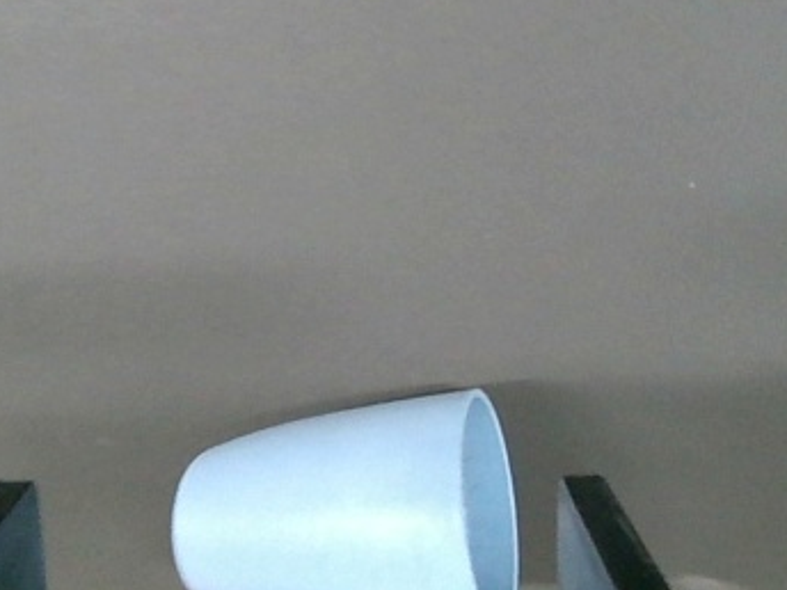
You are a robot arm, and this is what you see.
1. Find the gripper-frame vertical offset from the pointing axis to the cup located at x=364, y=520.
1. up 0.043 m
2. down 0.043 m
2. down 0.043 m
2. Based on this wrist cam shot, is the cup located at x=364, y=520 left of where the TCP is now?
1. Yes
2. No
2. No
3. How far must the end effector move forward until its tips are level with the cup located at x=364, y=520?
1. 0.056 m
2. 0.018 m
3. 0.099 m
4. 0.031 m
3. 0.099 m
